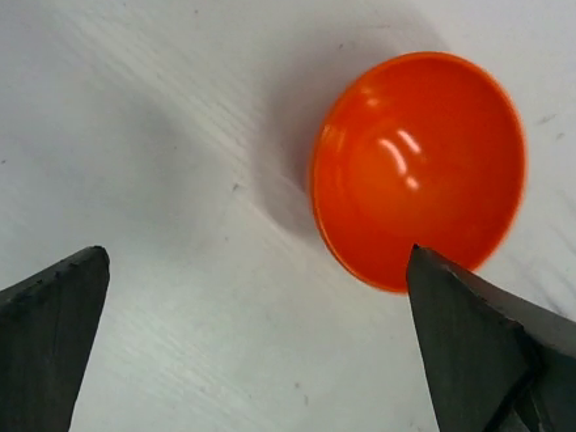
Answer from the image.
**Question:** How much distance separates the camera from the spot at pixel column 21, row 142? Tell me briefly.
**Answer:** The z-distance from the camera to the spot at pixel column 21, row 142 is 23.3 centimeters.

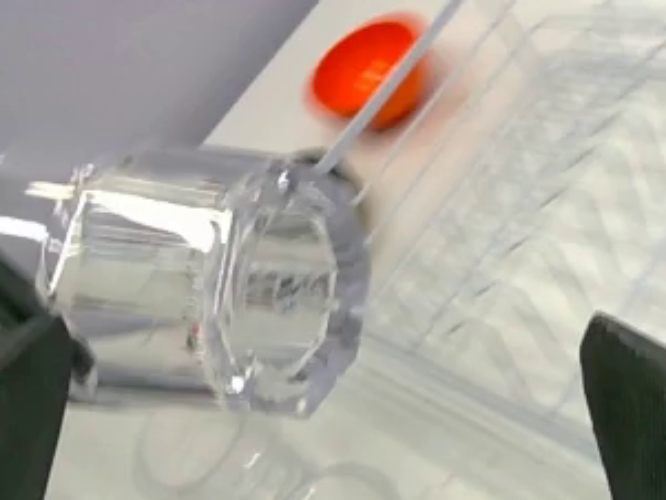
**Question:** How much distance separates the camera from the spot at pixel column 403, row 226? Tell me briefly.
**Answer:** The z-distance from the camera to the spot at pixel column 403, row 226 is 66.6 centimeters.

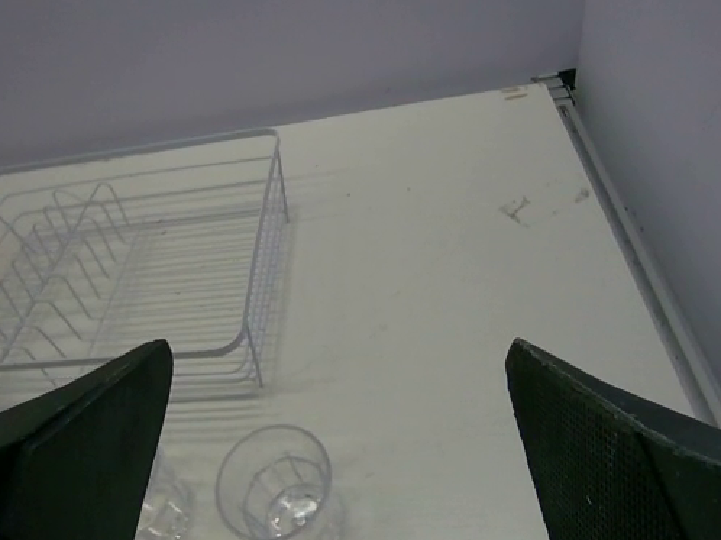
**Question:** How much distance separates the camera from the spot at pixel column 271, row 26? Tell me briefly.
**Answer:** The z-distance from the camera to the spot at pixel column 271, row 26 is 78.4 centimeters.

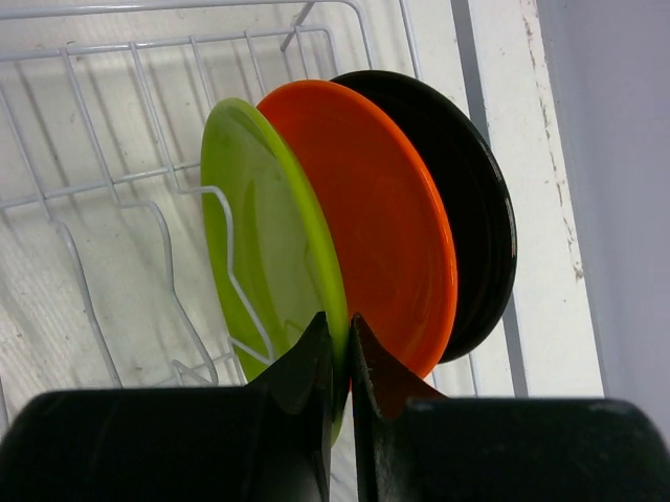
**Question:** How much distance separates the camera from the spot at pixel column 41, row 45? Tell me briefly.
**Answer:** The z-distance from the camera to the spot at pixel column 41, row 45 is 20.1 centimeters.

